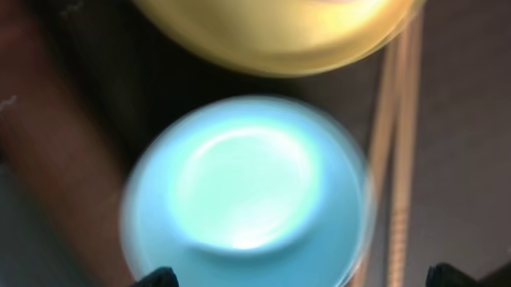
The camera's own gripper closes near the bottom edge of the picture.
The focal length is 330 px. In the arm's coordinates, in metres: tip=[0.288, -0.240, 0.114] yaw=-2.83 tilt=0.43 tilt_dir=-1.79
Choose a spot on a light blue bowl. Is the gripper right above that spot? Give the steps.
Light blue bowl: pixel (247, 212)
Going straight down, the gripper lands at: (255, 202)
Gap right in the picture ~ -0.005 m
Gap up in the picture ~ -0.007 m
Picture right, in the arm's axes = (cos(yaw), sin(yaw)) = (cos(-2.83), sin(-2.83)) = (-0.952, -0.307)
Picture up, in the arm's axes = (-sin(yaw), cos(yaw)) = (0.307, -0.952)
Move = gap right * picture right + gap up * picture up = -0.005 * (-0.952, -0.307) + (-0.007) * (0.307, -0.952) = (0.003, 0.008) m
New position = tip + move = (0.288, -0.240) + (0.003, 0.008) = (0.291, -0.232) m
Distance to move = sqrt(0.003**2 + 0.008**2) = 0.009 m
Lined up (within 0.02 m)? 0.009 < 0.02, so yes
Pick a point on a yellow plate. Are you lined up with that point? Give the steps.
Yellow plate: pixel (271, 31)
Going straight down, the gripper lands at: (255, 202)
Gap right in the picture ~ 0.009 m
Gap up in the picture ~ 0.104 m
Picture right, in the arm's axes = (cos(yaw), sin(yaw)) = (cos(-2.83), sin(-2.83)) = (-0.952, -0.307)
Picture up, in the arm's axes = (-sin(yaw), cos(yaw)) = (0.307, -0.952)
Move = gap right * picture right + gap up * picture up = 0.009 * (-0.952, -0.307) + 0.104 * (0.307, -0.952) = (0.023, -0.102) m
New position = tip + move = (0.288, -0.240) + (0.023, -0.102) = (0.311, -0.342) m
Distance to move = sqrt(0.023**2 + (-0.102)**2) = 0.105 m
Lined up (within 0.02 m)? 0.105 >= 0.02, so no
